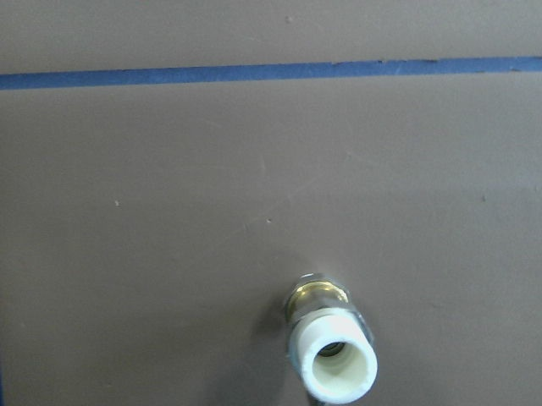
Question: So how far is the surface at (63, 212) from the surface at (368, 117)?
Answer: 19.1 cm.

Question: What's the range from the camera to the surface at (63, 212)?
Answer: 23.7 cm.

Question: The surface at (368, 117) vs the surface at (359, 389): how much deeper into the scene is the first?
Answer: 4.8 cm.

